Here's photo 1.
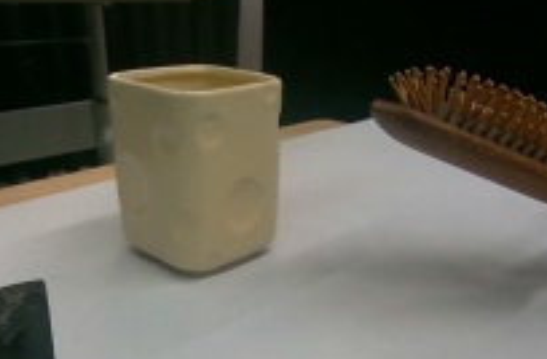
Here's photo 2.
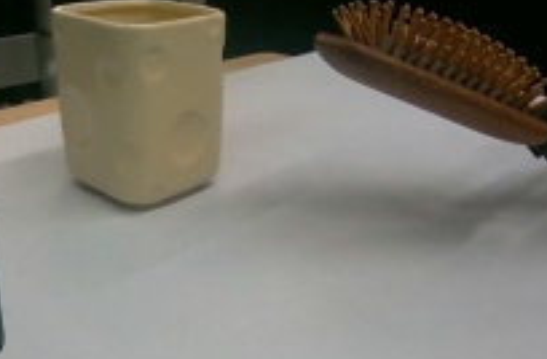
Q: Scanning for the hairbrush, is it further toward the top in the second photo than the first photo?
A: Yes.
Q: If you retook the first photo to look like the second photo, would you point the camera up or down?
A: Down.
